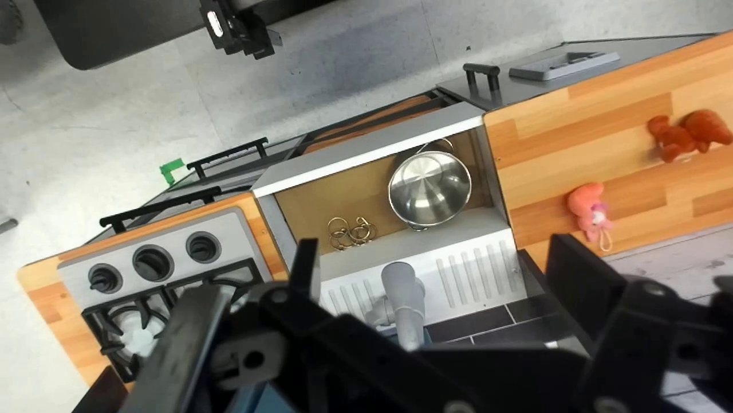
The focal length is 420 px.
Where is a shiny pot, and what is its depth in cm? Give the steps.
Pixel: (430, 187)
Endpoints: (394, 212), (464, 165)
Apparent size = sqrt((464 - 394)**2 + (212 - 165)**2) = 84 px
Physical size ~ 12.2 cm
Depth = focal length * physical size / apparent size = 420 * 12.2 / 84 = 61.0 cm
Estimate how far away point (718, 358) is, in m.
0.111
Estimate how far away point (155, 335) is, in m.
0.656
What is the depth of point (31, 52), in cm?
108.7
